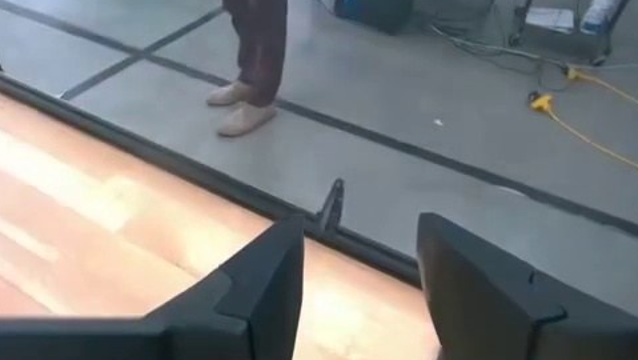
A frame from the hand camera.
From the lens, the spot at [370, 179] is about 1.8 meters away.
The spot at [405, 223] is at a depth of 1.6 meters.
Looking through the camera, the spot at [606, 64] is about 2.7 meters away.
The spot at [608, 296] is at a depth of 1.5 meters.
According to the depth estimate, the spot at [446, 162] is 1.9 meters from the camera.
